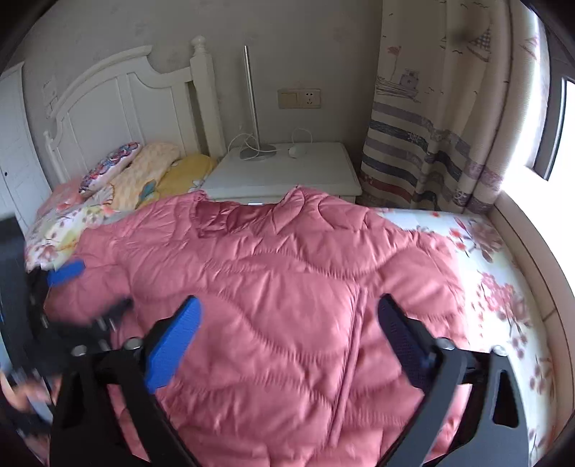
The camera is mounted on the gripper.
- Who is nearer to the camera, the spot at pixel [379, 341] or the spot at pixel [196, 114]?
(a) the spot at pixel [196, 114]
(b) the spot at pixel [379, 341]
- (b) the spot at pixel [379, 341]
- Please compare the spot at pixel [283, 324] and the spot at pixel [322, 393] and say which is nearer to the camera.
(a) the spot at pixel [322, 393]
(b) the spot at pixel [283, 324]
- (a) the spot at pixel [322, 393]
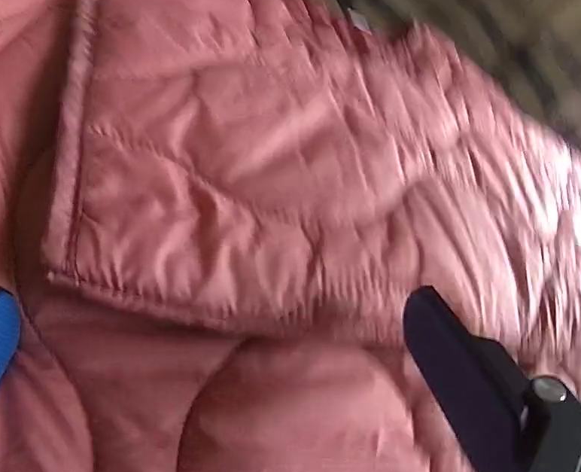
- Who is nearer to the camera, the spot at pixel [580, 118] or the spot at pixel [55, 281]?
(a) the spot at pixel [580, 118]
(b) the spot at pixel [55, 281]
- (b) the spot at pixel [55, 281]
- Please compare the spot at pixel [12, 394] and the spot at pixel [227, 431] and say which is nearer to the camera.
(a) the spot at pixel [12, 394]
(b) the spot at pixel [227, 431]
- (a) the spot at pixel [12, 394]
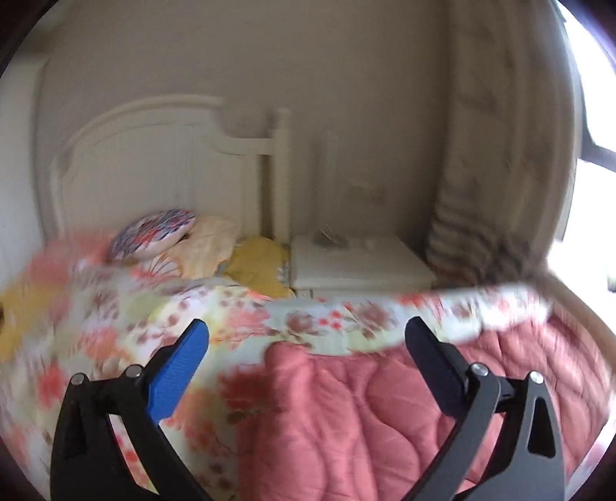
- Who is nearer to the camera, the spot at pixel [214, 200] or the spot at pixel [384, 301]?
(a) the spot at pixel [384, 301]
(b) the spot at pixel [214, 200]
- (a) the spot at pixel [384, 301]
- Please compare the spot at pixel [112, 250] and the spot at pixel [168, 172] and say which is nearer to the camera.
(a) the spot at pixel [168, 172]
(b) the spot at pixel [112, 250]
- (b) the spot at pixel [112, 250]
